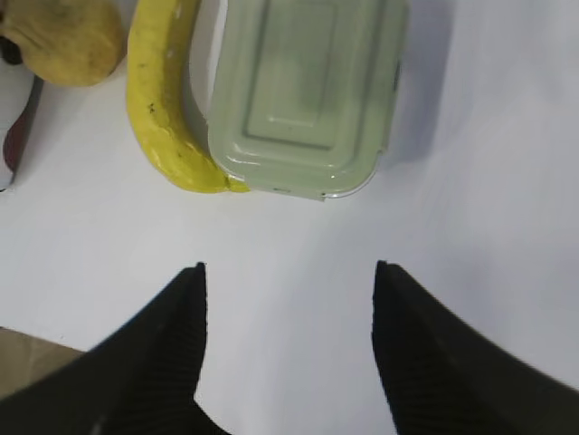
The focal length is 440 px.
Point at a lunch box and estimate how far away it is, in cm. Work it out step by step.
Pixel: (308, 91)
Endpoints: (214, 77), (394, 105)
Apparent size = sqrt((394 - 214)^2 + (105 - 77)^2) = 182 px
True size ≈ 10.6 cm
Depth = focal length * true size / apparent size = 440 * 10.6 / 182 = 25.6 cm
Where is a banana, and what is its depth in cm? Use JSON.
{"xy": [167, 119], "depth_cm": 29.3}
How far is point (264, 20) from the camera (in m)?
0.256
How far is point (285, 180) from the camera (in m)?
0.250
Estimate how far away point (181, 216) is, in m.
0.325
